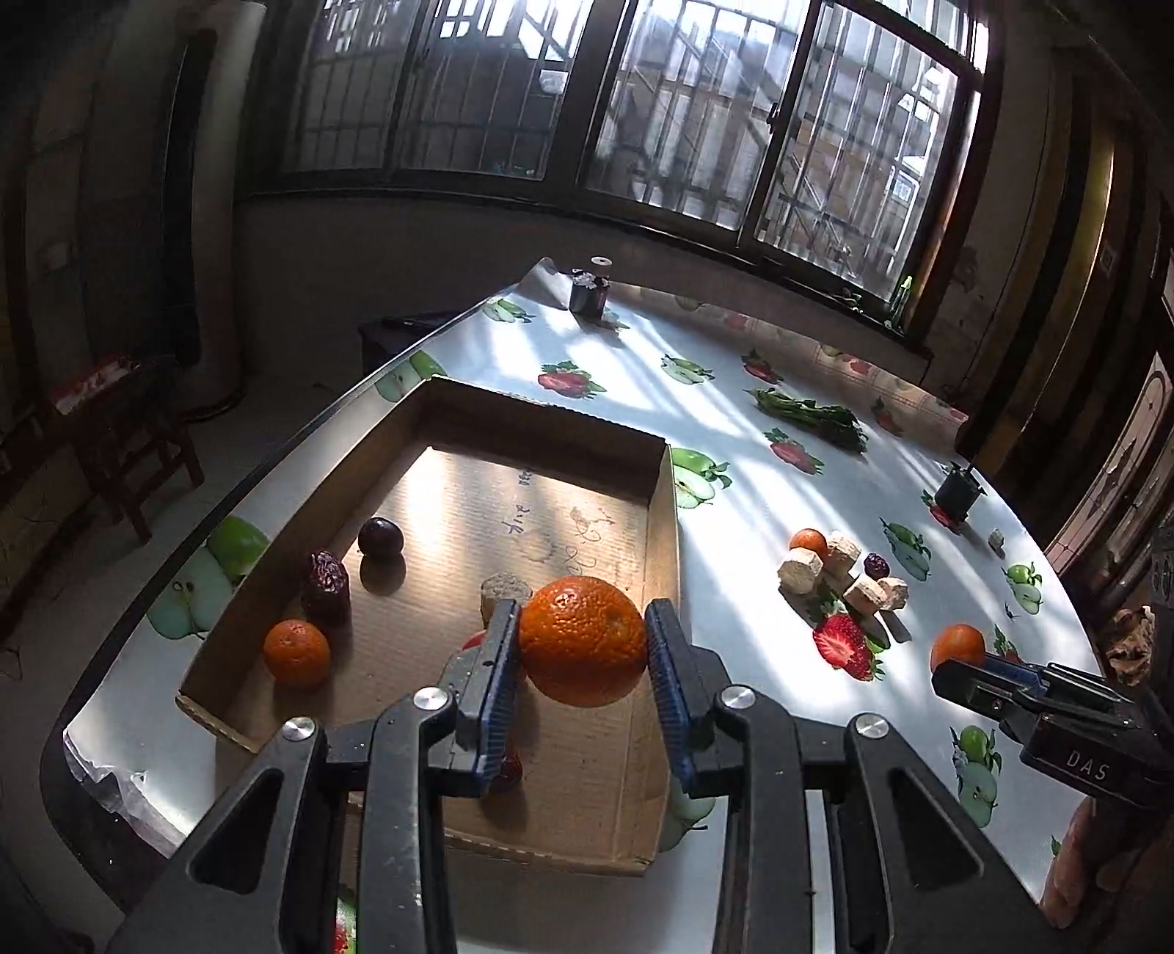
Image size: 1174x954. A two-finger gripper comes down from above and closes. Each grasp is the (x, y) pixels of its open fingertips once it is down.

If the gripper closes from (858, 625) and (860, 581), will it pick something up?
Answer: Yes

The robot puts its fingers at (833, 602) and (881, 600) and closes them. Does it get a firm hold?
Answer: Yes

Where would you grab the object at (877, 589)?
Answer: [[830, 604], [889, 610]]

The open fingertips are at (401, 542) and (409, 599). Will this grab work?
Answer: No

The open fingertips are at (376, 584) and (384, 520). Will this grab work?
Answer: Yes

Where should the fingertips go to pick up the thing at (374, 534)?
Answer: [[358, 527], [408, 576]]

